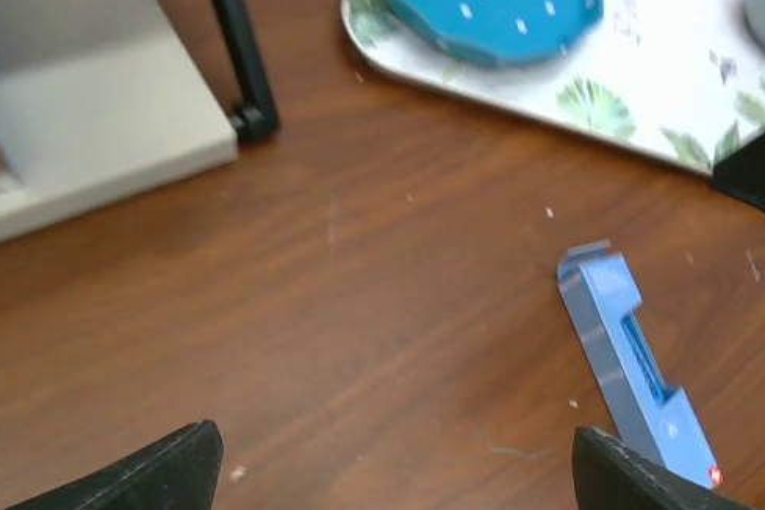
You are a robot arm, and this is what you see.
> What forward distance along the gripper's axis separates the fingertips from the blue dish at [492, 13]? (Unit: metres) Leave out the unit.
0.411
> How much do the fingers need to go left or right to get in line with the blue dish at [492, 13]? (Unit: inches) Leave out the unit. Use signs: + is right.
2.4
